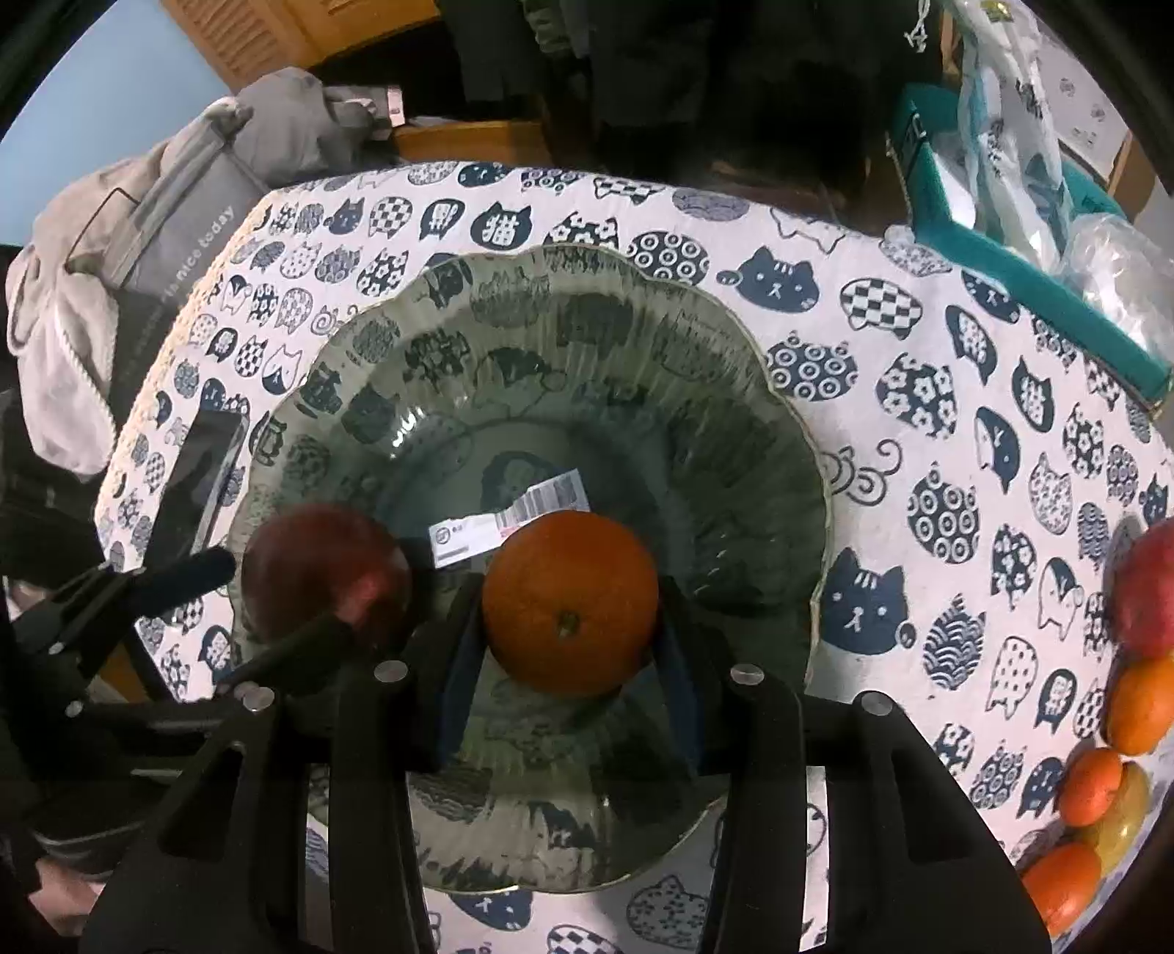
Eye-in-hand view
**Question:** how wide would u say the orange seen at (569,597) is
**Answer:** About 0.040m

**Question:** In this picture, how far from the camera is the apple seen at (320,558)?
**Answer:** About 0.150m

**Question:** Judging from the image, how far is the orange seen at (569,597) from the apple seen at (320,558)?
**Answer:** About 0.110m

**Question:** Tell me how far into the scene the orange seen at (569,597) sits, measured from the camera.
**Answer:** About 0.091m

